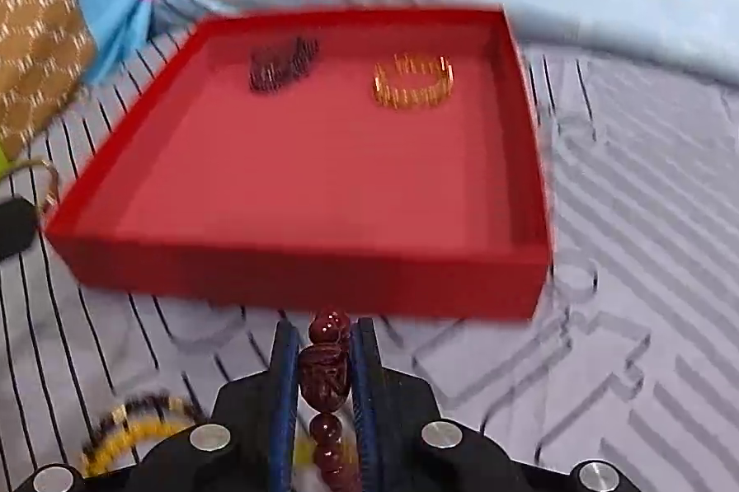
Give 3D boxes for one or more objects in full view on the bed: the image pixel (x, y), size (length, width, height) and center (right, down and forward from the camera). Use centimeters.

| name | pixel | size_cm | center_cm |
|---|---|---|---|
| red box | [313, 193] | [25.0, 24.7, 5.2] | [-3.1, -7.5, 29.6] |

